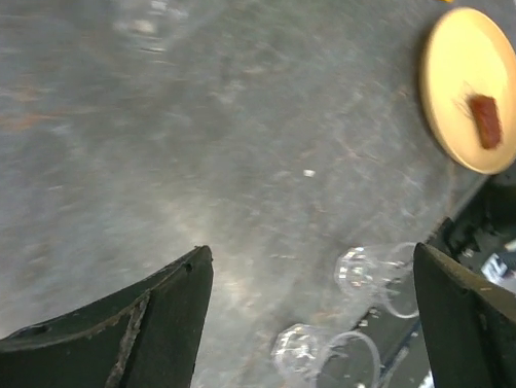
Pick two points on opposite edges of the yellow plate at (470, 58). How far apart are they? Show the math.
Actual size ~ 19.9 cm
Edges: (453, 11), (493, 171)
Apparent size = sqrt((493 - 453)**2 + (171 - 11)**2) = 165 px
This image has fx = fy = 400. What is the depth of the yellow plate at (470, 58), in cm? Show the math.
Depth = focal length * actual size / apparent size = 400 * 19.9 / 165 = 48.2 cm
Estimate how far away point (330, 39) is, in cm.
39.5
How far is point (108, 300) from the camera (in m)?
0.095
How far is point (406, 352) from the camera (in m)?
0.431
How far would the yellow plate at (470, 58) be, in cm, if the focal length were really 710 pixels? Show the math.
Depth = focal length * actual size / apparent size = 710 * 19.9 / 165 = 85.6 cm
